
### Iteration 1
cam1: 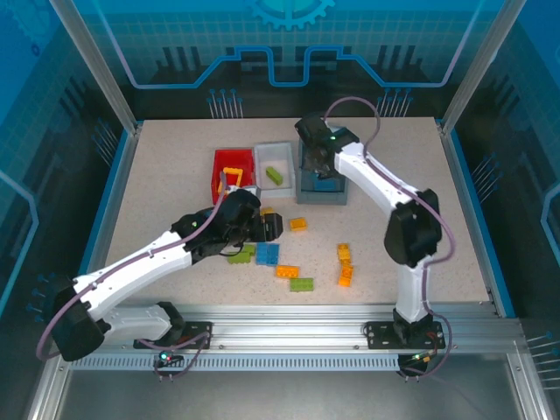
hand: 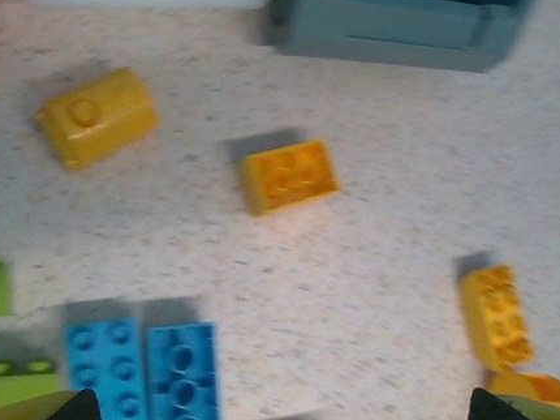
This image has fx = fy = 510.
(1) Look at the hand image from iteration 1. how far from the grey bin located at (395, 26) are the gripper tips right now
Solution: Distance is 24.6 centimeters.

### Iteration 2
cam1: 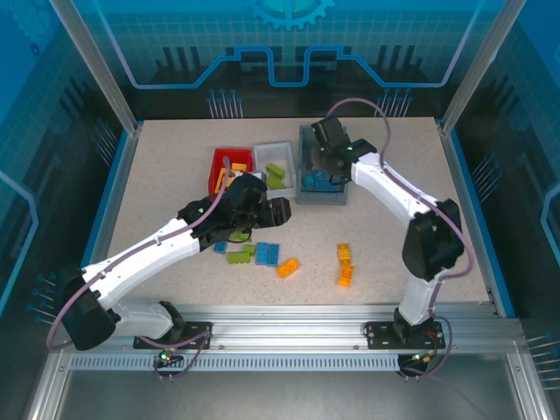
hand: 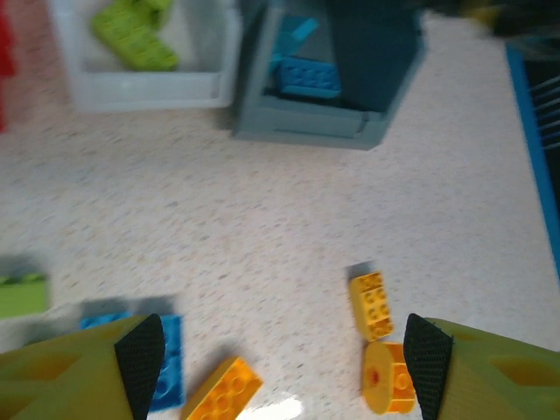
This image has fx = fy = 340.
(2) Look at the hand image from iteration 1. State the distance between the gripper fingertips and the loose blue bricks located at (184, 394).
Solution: I estimate 15.6 centimeters.
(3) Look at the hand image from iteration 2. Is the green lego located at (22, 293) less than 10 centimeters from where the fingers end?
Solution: No

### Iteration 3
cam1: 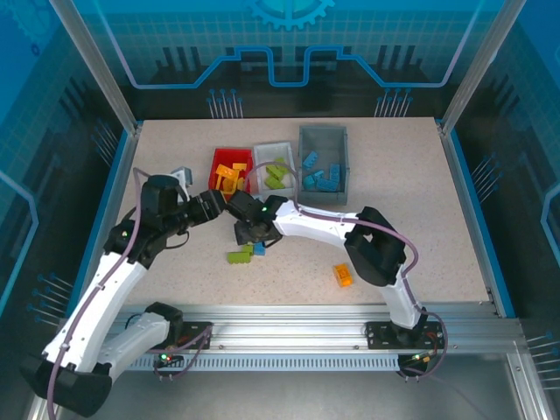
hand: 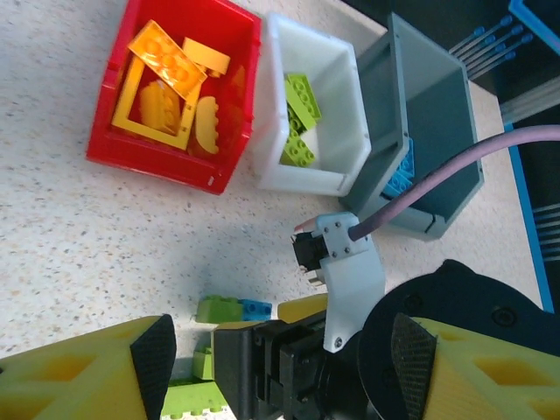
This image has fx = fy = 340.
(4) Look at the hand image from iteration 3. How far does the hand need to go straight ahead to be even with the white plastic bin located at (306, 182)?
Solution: I'd say 28.0 centimeters.
